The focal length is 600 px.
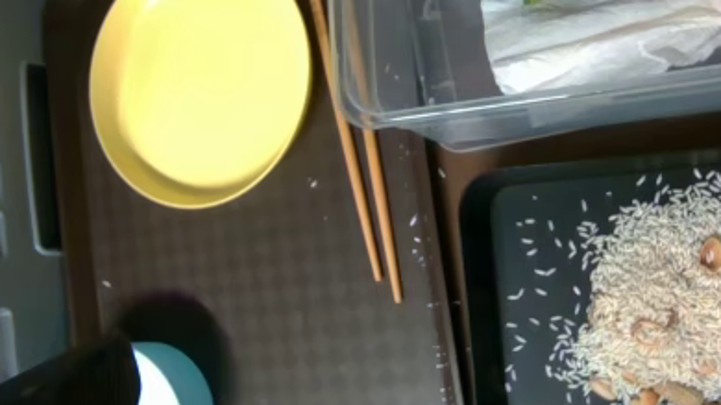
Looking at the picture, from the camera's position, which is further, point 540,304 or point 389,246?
point 389,246

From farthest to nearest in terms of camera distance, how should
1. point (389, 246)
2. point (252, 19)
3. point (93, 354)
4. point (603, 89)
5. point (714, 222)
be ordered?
point (252, 19)
point (389, 246)
point (714, 222)
point (603, 89)
point (93, 354)

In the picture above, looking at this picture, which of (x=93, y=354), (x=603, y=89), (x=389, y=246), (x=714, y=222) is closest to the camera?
(x=93, y=354)

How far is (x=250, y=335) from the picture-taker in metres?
0.437

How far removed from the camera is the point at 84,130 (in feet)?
1.618

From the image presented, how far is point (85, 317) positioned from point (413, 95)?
1.026 feet

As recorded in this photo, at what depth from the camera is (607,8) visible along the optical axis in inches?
12.18

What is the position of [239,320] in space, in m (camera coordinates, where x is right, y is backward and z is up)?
(-0.084, -0.441, -0.083)

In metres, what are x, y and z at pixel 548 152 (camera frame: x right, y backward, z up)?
(0.113, -0.349, 0.030)

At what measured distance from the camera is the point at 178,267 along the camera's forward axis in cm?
46.2

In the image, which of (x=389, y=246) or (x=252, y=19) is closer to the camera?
(x=389, y=246)

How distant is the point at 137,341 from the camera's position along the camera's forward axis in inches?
18.77

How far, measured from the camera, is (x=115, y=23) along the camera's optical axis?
0.465 metres

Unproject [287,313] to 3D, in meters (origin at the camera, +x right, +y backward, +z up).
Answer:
(-0.048, -0.425, -0.076)

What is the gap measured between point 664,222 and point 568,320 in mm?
79

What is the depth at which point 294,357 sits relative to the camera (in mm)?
423

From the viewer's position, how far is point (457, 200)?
0.374 metres

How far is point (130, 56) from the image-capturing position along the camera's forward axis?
0.474 meters

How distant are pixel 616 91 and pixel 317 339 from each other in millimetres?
257

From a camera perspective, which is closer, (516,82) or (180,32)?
(516,82)

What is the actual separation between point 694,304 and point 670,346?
0.090 feet

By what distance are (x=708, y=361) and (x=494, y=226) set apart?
0.458 feet

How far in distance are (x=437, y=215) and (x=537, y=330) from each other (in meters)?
0.092
